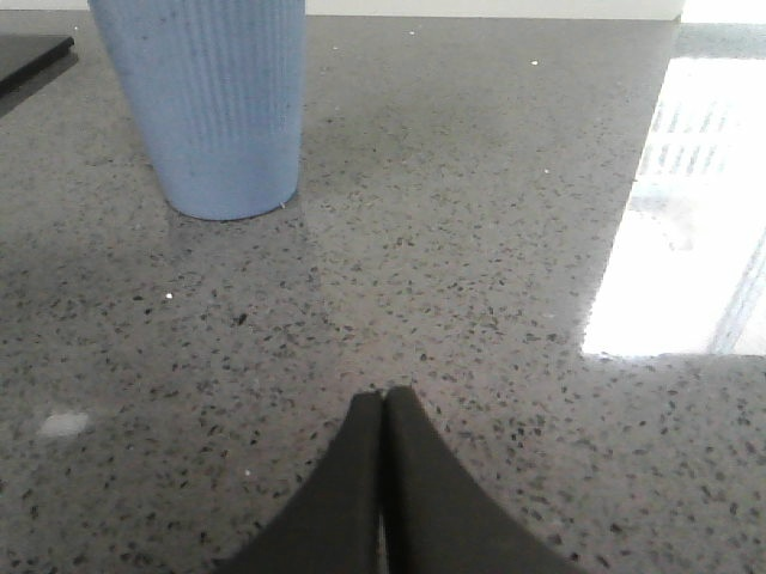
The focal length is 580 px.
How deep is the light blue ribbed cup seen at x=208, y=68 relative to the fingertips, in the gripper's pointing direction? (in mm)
Looks like 107 millimetres.
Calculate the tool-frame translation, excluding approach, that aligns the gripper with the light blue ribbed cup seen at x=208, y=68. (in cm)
It's 5.8 centimetres to the left and 6.6 centimetres up.
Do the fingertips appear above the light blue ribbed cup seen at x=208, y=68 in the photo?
No.
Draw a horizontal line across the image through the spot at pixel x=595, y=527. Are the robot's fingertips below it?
No.
